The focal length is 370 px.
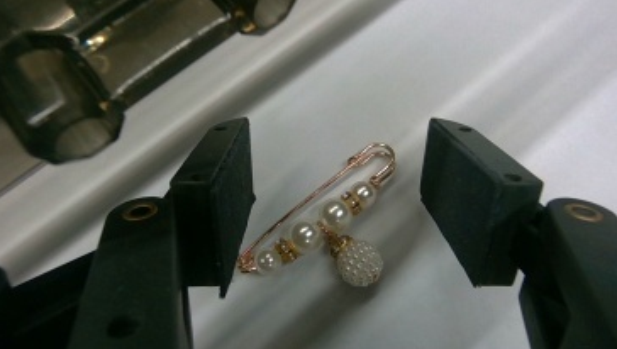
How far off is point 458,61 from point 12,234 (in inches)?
6.45

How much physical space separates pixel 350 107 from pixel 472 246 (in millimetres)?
65

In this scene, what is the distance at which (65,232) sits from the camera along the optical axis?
12.2cm

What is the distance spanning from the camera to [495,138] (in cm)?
11.7

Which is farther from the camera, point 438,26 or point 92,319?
point 438,26

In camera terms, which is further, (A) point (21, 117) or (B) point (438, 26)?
(B) point (438, 26)

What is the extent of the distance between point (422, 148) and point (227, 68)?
0.077 meters

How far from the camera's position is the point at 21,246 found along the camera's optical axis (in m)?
0.123

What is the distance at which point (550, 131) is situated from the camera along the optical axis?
11.6 cm

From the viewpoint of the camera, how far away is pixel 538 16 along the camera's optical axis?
5.13 inches

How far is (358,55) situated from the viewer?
13.3 centimetres

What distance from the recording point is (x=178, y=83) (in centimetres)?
13.8

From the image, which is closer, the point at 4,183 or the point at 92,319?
the point at 92,319

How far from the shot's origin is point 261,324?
0.348ft

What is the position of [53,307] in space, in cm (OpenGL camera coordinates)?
(-4.0, -2.1, -5.8)

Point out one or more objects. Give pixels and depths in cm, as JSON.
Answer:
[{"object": "pearl brooch", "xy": [322, 222], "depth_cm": 11.1}]

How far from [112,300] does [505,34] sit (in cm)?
14.3

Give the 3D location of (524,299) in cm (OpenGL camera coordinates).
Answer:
(4.0, -2.3, -6.7)
